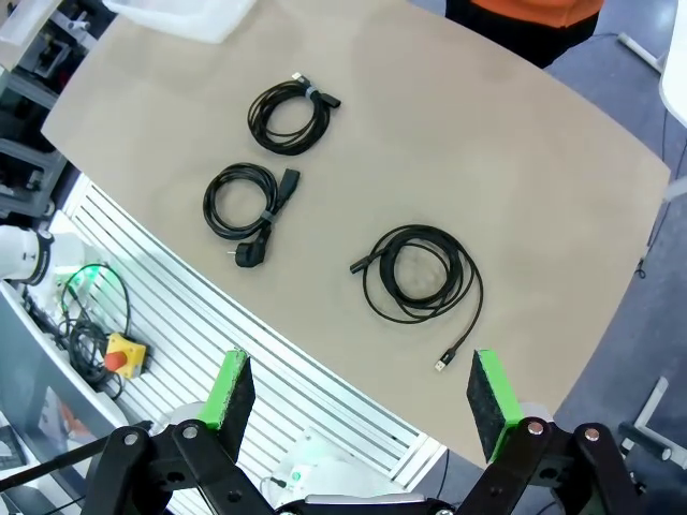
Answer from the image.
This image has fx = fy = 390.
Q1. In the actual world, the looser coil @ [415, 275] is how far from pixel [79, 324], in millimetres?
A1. I'd say 763 mm.

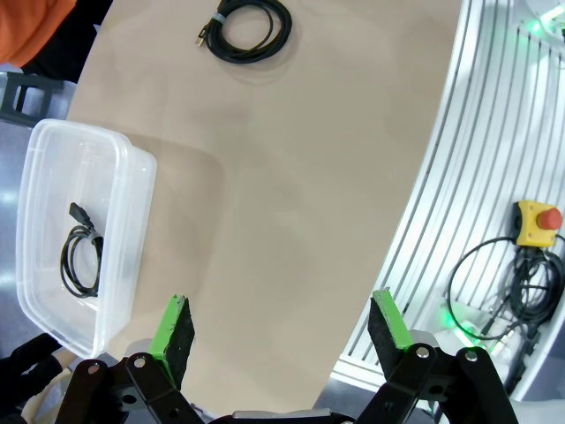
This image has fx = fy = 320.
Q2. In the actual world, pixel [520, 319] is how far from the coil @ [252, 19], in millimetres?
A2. I'd say 707 mm.

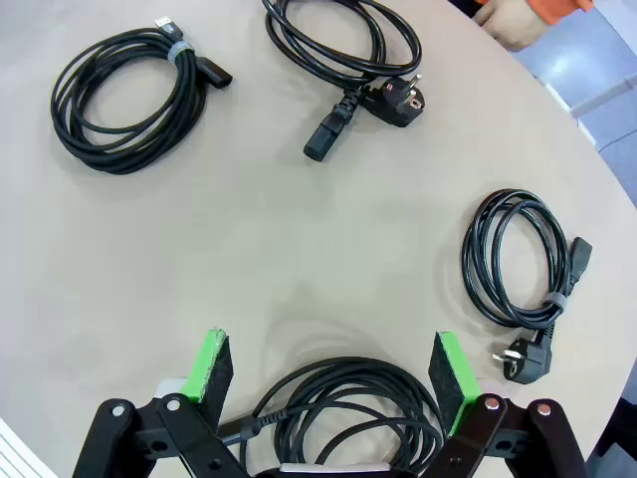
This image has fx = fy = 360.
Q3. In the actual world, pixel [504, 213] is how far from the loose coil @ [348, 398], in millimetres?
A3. I'd say 203 mm.

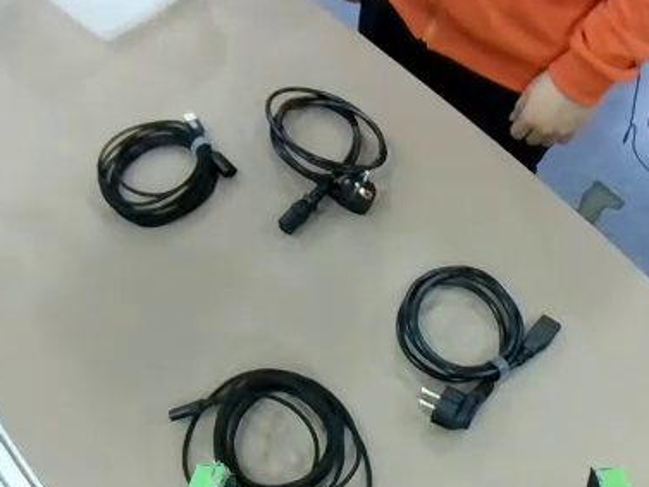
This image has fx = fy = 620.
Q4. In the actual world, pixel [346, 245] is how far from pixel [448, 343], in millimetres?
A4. I'd say 141 mm.

